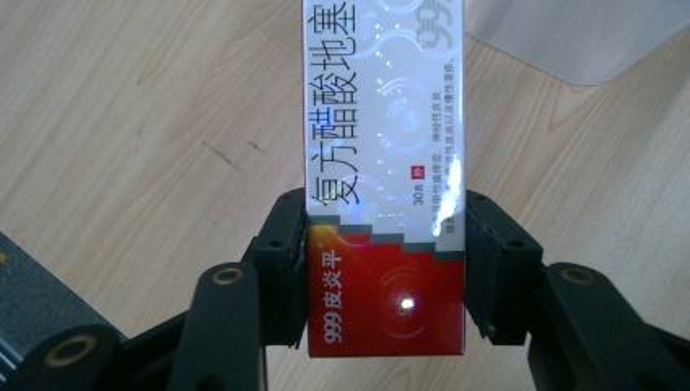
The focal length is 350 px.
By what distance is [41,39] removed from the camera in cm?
30.3

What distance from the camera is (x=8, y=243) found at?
27.8cm

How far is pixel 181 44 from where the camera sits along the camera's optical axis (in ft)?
0.92

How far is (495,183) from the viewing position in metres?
0.23

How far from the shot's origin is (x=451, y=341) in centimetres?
9.0

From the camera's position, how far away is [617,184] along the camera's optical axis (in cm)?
21.5

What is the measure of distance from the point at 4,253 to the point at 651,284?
0.45m

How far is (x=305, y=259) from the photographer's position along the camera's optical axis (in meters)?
0.09

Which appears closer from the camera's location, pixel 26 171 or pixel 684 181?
pixel 684 181

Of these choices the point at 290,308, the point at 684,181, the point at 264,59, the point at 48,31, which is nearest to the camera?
the point at 290,308

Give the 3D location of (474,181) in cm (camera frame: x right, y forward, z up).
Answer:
(8.4, 23.0, 0.9)

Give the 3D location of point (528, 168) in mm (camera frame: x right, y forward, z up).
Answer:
(117, 225, 17)

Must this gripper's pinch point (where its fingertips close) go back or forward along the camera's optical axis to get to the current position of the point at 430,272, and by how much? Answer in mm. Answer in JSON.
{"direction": "back", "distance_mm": 23}

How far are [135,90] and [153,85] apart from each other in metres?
0.02

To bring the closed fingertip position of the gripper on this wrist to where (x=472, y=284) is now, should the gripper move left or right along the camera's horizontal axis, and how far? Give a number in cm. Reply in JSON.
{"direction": "right", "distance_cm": 2.1}

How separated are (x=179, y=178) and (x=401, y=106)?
22.2 cm

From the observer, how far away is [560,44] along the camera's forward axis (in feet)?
0.76

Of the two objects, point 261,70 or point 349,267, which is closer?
point 349,267

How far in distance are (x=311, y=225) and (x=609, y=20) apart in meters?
0.26

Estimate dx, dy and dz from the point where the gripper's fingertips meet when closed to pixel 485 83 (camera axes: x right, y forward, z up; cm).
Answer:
(8.5, 12.4, 8.3)

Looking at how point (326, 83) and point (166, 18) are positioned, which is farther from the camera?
point (166, 18)

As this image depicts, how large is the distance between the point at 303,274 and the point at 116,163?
0.841ft

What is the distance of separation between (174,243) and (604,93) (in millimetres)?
309

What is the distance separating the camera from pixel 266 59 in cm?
26.6

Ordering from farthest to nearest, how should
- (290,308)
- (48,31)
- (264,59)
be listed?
1. (48,31)
2. (264,59)
3. (290,308)

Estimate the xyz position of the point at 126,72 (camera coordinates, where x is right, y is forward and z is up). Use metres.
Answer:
(-0.178, 0.285, 0.100)

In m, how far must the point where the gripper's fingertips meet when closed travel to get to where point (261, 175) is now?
0.16
